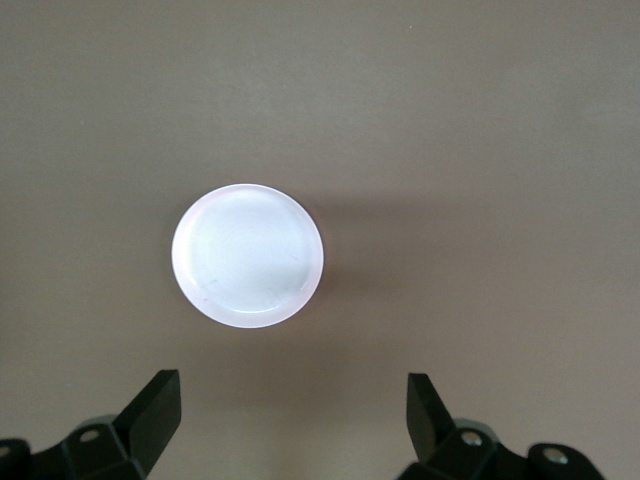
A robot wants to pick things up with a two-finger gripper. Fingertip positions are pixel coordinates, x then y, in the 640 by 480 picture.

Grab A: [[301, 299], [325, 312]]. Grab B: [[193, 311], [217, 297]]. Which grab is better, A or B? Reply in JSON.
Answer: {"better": "B", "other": "finger_hits_object"}

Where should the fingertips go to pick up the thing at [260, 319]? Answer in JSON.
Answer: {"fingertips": [[296, 279], [321, 291]]}

